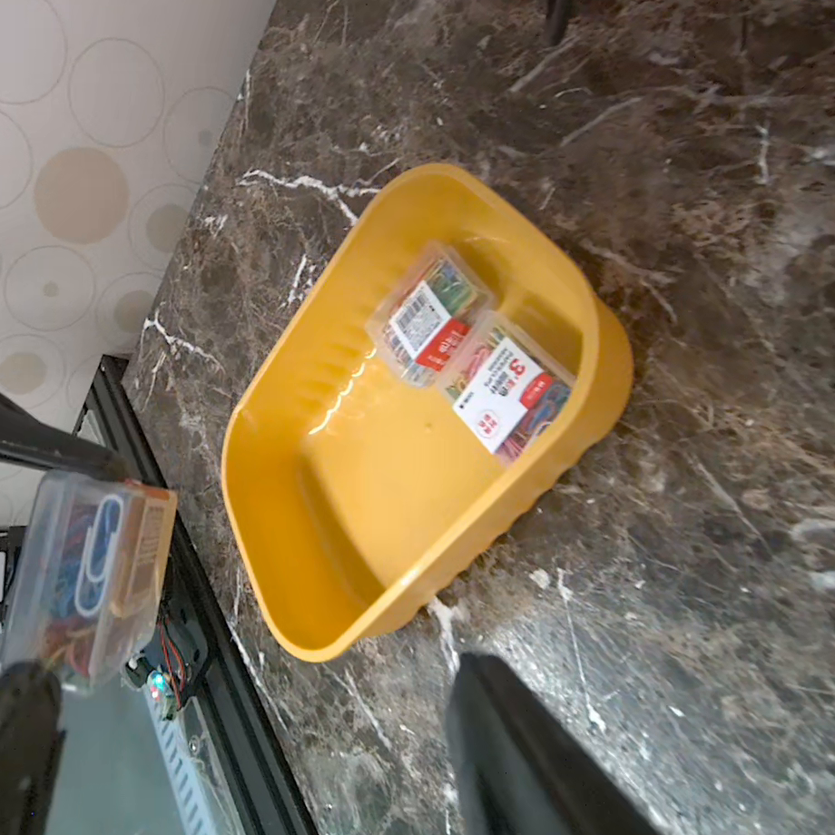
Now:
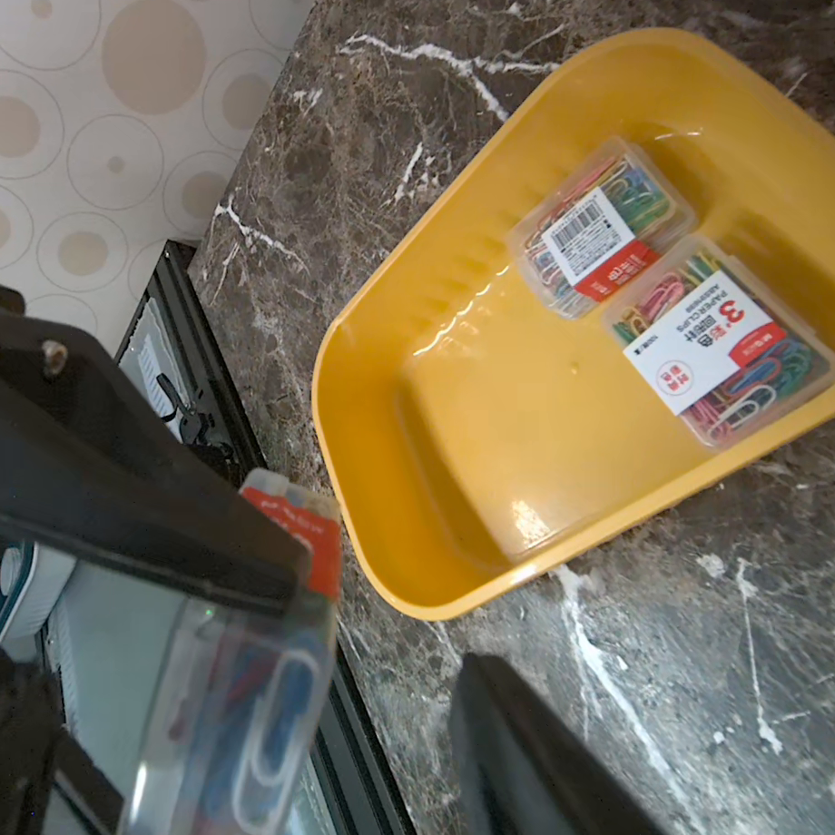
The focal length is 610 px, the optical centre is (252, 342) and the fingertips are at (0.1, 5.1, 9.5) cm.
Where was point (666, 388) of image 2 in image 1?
[483, 433]
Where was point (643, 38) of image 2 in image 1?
[427, 170]
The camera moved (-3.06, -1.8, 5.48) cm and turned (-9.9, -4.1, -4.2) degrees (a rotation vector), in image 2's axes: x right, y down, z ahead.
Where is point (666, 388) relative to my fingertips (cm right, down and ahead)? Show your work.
Match in image 1: (483, 433)
Lens distortion: small
Corrected for the turn = (483, 433) rotated by (9.9, 4.1, 4.2) degrees = (527, 347)
Parallax in x = 527 - 666 = -139 px
Pixels from centre = 527 - 252 = 275 px
Depth = (focal length * move right - pixels from centre * move ahead) / parallax = (610 * (-3.06) - 275 * 5.48) / (-139) = (-1866.6 - 1507) / (-139) = -3373.6 / (-139) = 24.3 cm
Right of the camera = (x - centre x) * depth / focal length = (666 - 252) * 24.3 / 610 = 16.5 cm
Down from the camera = (y - centre y) * depth / focal length = (388 - 342) * 24.3 / 610 = 1.8 cm
Offset = (right, down, depth) - fingertips = (16.5, 1.8, 24.3) - (0.1, 5.1, 9.5) = (16.4, -3.3, 14.8) cm
Would closing now pinch that exact spot? no
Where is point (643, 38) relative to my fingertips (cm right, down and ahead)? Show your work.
Match in image 1: (427, 170)
Lens distortion: small
Corrected for the turn = (427, 170) rotated by (9.9, 4.1, 4.2) degrees = (506, 60)
Parallax in x = 506 - 643 = -137 px
Pixels from centre = 506 - 252 = 254 px
Depth = (focal length * move right - pixels from centre * move ahead) / parallax = (610 * (-3.06) - 254 * 5.48) / (-137) = (-1866.6 - 1391.92) / (-137) = -3258.52 / (-137) = 23.8 cm
Right of the camera: about 15.3 cm
Down from the camera: about -11.1 cm
Offset = (right, down, depth) - fingertips = (15.3, -11.1, 23.8) - (0.1, 5.1, 9.5) = (15.2, -16.2, 14.3) cm
Would closing now pinch that exact spot? no
